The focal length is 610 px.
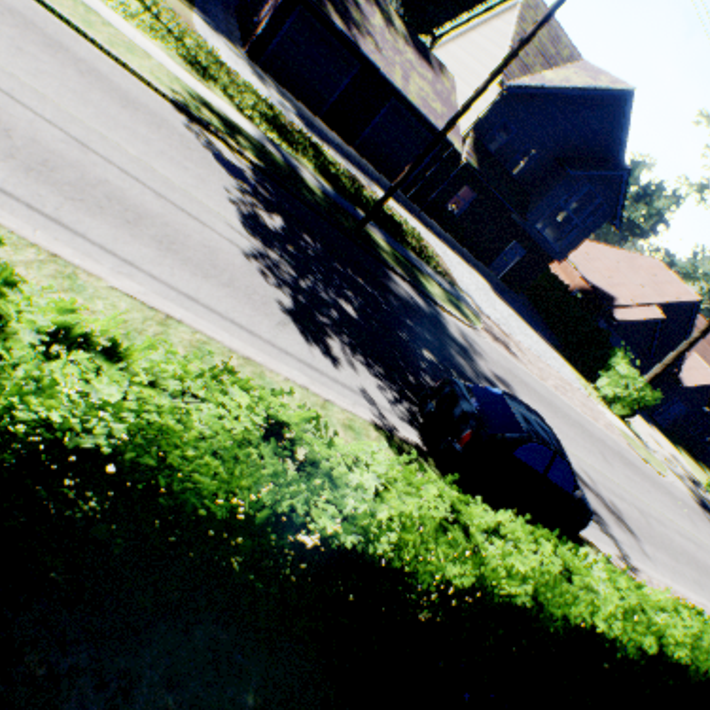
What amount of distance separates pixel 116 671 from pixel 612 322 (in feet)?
130

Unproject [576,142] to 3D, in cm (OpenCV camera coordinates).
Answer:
(1173, -1105, 3217)

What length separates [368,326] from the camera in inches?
540

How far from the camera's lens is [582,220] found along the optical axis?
1388 inches

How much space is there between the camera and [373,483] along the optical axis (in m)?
5.21

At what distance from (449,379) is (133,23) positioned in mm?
13870

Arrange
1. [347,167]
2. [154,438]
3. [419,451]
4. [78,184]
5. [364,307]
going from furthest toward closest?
1. [347,167]
2. [364,307]
3. [419,451]
4. [78,184]
5. [154,438]

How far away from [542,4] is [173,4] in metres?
19.5

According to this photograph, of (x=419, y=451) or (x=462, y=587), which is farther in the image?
(x=419, y=451)

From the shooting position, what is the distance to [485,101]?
100 feet

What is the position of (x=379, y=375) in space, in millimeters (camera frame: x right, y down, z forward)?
(522, 449, 12126)

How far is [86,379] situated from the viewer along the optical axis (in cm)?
427

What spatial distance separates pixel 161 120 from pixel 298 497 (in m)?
11.6

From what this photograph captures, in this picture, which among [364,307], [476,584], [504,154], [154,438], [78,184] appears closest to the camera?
[154,438]

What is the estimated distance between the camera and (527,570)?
6.36 m

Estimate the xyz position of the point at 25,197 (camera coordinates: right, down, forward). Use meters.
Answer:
(-4.12, -1.94, 8.07)

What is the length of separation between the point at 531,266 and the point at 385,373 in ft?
87.1

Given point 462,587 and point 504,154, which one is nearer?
point 462,587

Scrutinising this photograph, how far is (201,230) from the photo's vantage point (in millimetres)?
11106

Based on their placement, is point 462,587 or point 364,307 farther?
point 364,307

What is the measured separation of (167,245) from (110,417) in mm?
6506

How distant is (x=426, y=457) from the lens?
1066 centimetres

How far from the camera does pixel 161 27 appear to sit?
19263 millimetres
